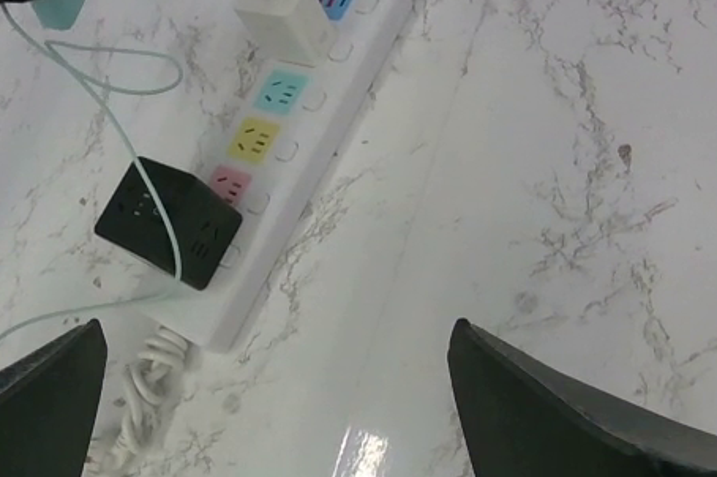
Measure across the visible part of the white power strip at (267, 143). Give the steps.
Physical size ≈ 7.6 cm
Edges: (234, 126), (323, 174)
Size in pixels = √((323 - 234)² + (174 - 126)²) = 101 px
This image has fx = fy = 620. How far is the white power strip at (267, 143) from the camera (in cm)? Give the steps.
Depth = focal length × physical size / size in pixels = 620 × 7.6 / 101 = 46.7 cm
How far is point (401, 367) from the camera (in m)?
0.369
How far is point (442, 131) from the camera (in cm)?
41.6
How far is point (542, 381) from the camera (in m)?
0.104
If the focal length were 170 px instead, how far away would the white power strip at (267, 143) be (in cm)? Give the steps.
Depth = focal length × physical size / size in pixels = 170 × 7.6 / 101 = 12.8 cm
